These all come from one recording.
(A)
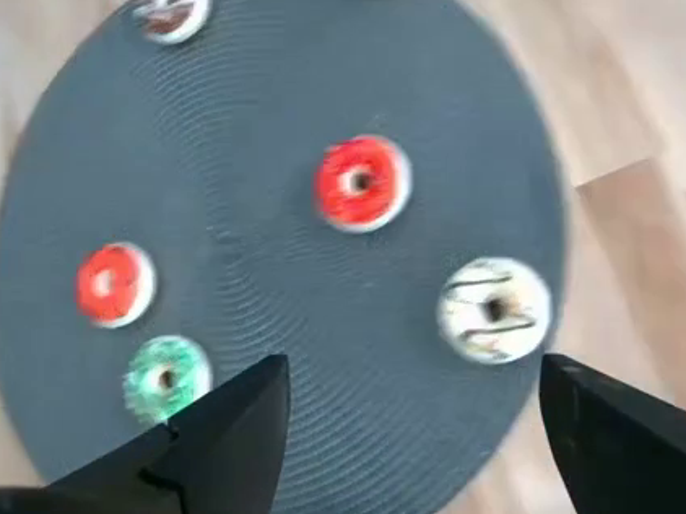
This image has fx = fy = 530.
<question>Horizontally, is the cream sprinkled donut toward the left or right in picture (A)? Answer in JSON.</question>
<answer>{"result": "right"}</answer>
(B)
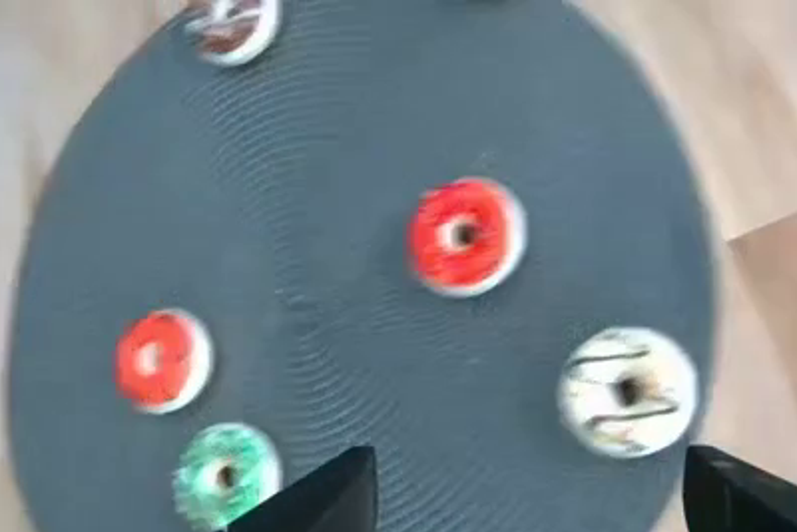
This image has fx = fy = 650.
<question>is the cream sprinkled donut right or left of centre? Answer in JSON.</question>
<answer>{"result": "right"}</answer>
